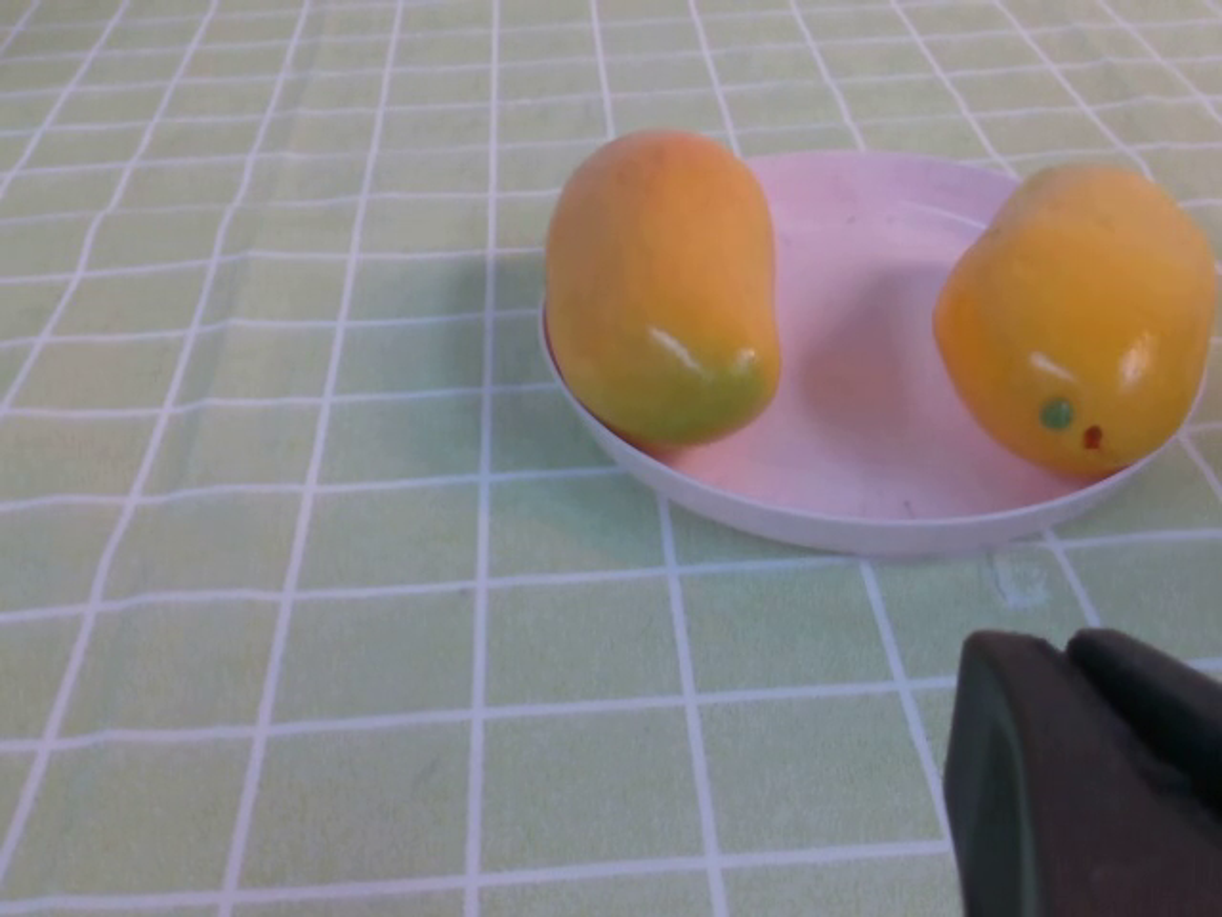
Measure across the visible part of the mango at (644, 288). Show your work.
Real span ≈ 6.4 cm
Edges: (547, 294), (774, 282)
Apparent span = √((774 - 547)² + (294 - 282)²) = 227 px
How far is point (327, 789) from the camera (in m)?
0.25
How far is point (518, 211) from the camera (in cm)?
43.1
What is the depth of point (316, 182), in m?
0.45
